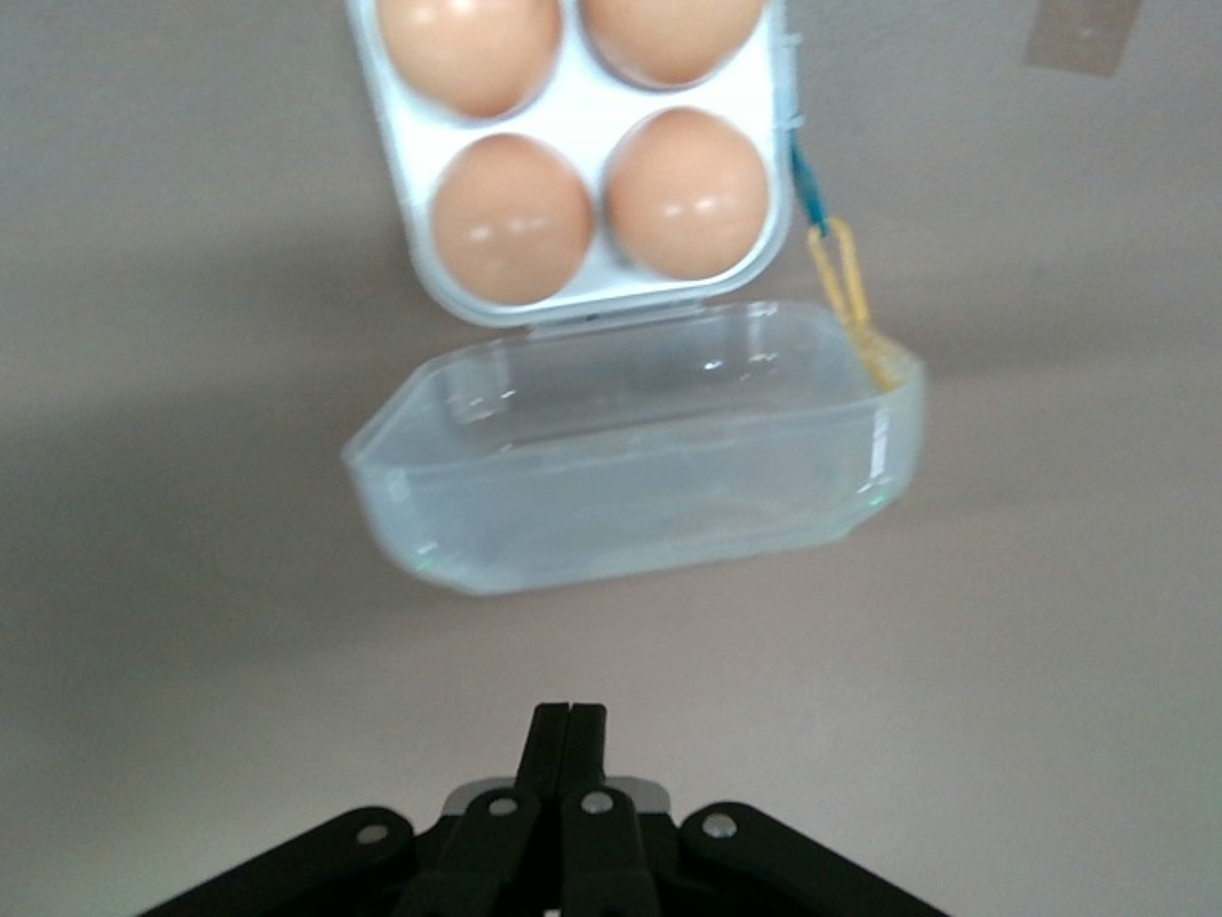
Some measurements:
- Any idea how wide the orange-brown egg is, in cm? Just the number.
= 4
- Tell me the distance from the viewpoint to the orange-brown egg. (in cm) Just the number.
= 17
